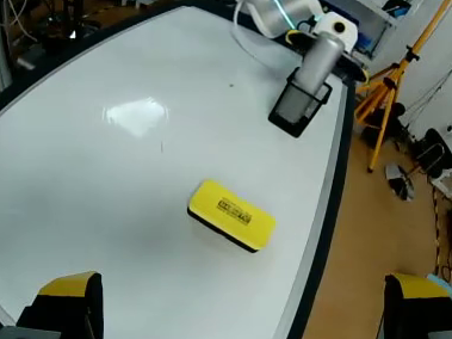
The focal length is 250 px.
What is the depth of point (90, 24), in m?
1.705
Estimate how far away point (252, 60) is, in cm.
59.2
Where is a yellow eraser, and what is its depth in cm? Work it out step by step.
Pixel: (215, 205)
Edges: (194, 193), (268, 238)
Size in pixels = √((268 − 194)² + (238 − 193)²) = 87 px
Actual size ≈ 11.0 cm
Depth = focal length × actual size / size in pixels = 250 × 11.0 / 87 = 31.6 cm
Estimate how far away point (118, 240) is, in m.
0.270
